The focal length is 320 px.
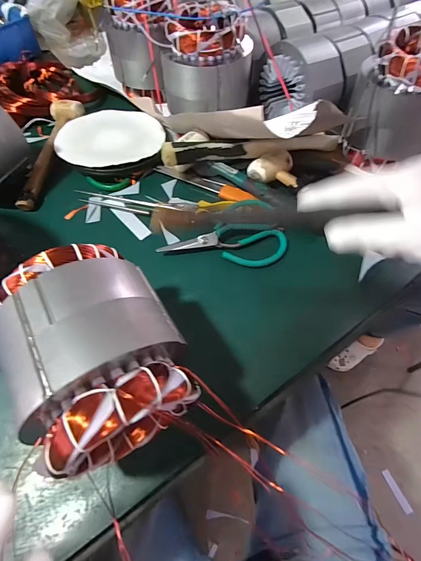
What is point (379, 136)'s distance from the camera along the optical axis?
0.50 metres

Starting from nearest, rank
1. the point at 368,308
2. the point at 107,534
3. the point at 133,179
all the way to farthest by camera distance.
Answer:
the point at 107,534
the point at 368,308
the point at 133,179

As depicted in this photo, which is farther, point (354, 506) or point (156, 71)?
point (156, 71)

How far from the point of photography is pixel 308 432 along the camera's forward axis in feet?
1.75

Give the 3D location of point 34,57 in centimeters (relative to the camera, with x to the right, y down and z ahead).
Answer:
(-43.8, -55.9, 76.0)

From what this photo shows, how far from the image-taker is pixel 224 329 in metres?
0.41

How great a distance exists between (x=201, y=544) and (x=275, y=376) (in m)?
0.82

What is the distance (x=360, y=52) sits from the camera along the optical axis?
541mm

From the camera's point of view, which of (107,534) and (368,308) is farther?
(368,308)

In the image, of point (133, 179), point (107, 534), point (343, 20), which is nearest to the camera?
point (107, 534)

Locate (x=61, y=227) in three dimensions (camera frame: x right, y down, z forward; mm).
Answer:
(-248, -89, 519)

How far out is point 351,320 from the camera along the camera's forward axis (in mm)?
424

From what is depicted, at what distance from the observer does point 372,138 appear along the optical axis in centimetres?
50.5

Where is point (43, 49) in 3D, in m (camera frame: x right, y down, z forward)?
(-0.427, -0.590, 0.778)

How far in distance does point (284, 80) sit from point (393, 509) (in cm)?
119.1

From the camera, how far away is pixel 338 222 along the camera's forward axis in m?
0.26

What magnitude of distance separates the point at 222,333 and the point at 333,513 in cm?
32.4

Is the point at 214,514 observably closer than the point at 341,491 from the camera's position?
No

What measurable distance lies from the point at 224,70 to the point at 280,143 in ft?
0.50

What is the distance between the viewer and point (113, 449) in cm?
31.4

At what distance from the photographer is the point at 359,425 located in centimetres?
106.5

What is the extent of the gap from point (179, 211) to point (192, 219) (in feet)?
0.08

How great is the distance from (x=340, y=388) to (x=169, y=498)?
785mm
